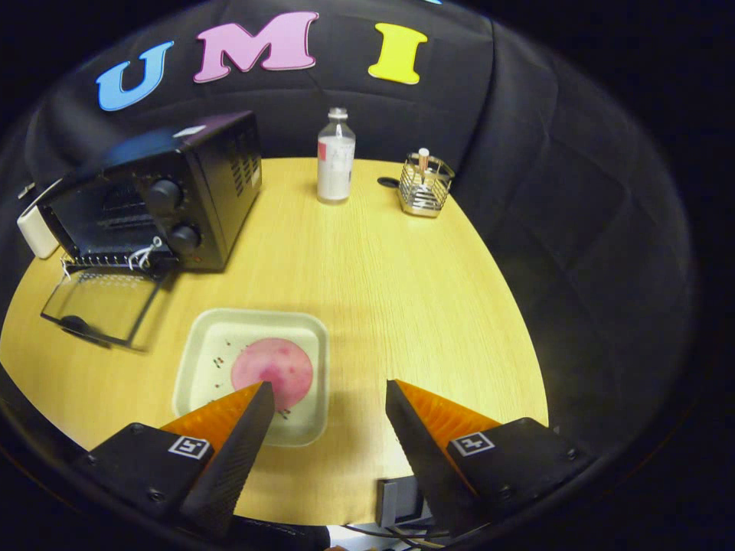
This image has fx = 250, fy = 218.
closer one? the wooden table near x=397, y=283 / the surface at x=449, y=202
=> The wooden table near x=397, y=283
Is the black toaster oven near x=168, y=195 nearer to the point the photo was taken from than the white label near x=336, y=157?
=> Yes
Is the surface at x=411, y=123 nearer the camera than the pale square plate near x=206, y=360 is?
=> No
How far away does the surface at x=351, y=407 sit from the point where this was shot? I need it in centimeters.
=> 20.9 cm
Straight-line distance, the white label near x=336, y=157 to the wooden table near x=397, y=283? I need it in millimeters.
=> 250 mm
